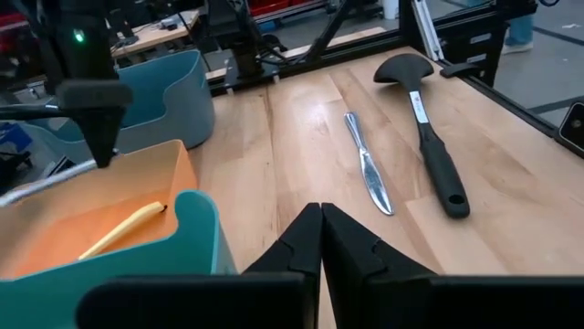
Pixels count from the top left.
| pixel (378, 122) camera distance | 46 centimeters |
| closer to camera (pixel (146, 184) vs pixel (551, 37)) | Pixel (146, 184) |
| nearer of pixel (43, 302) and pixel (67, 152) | Pixel (43, 302) |
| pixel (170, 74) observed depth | 57 centimeters |
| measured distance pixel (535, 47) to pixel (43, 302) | 314 centimeters |
